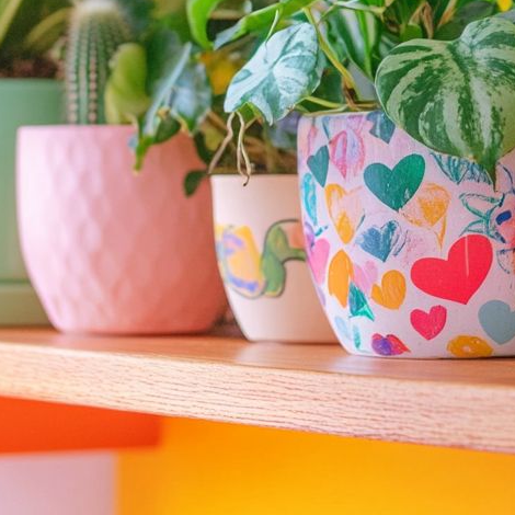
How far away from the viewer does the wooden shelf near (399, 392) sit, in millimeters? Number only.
933

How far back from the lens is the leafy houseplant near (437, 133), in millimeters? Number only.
955

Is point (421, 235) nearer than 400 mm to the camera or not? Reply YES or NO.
NO

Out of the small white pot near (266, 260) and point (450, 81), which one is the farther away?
small white pot near (266, 260)

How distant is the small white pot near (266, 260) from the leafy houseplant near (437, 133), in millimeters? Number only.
222

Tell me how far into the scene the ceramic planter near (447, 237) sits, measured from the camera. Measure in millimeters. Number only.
1015

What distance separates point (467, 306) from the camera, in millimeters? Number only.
1015

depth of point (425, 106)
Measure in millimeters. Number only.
960

